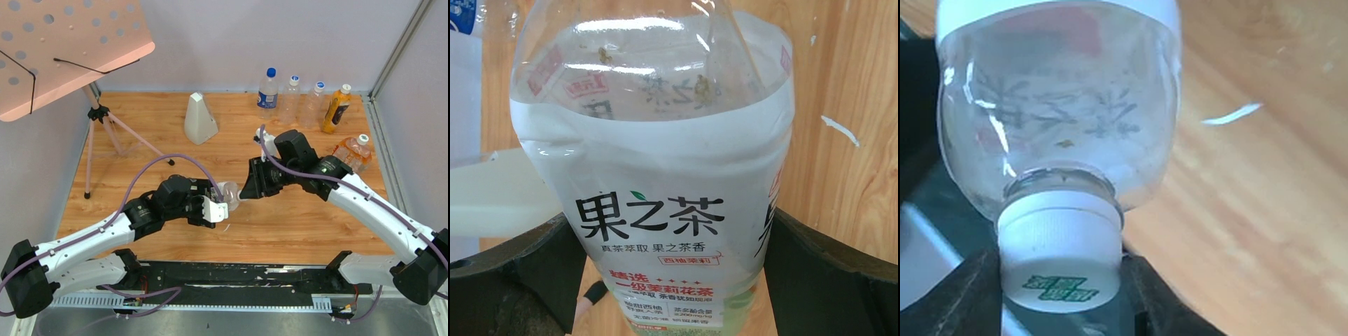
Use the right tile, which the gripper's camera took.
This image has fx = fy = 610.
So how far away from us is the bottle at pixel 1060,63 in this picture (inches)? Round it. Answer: 6
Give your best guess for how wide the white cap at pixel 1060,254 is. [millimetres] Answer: 29
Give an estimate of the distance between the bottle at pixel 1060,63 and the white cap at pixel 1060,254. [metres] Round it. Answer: 0.05
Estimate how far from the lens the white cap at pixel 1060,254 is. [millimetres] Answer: 141
